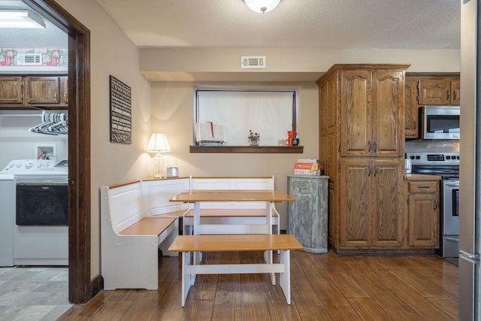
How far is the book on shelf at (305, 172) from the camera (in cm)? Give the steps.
Edge pixels: (294, 172), (320, 172)
Real size ≈ 34.8 cm
Size in the image = 320 − 294 = 26 px
Focal length ≈ 250 px
Distance = focal length × real size ÷ size in the image = 250 × 34.8 ÷ 26 = 334.6 cm
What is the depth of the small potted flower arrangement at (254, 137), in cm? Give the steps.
Edge pixels: (251, 129), (251, 145)
Real size ≈ 24.6 cm
Size in the image = 145 − 129 = 16 px
Distance = focal length × real size ÷ size in the image = 250 × 24.6 ÷ 16 = 384.4 cm
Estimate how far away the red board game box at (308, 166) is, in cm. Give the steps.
Edge pixels: (294, 166), (319, 166)
Real size ≈ 33.8 cm
Size in the image = 319 − 294 = 25 px
Distance = focal length × real size ÷ size in the image = 250 × 33.8 ÷ 25 = 338.0 cm
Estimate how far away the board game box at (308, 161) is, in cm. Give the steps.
Edge pixels: (297, 161), (317, 161)
Real size ≈ 27.8 cm
Size in the image = 317 − 297 = 20 px
Distance = focal length × real size ÷ size in the image = 250 × 27.8 ÷ 20 = 347.5 cm
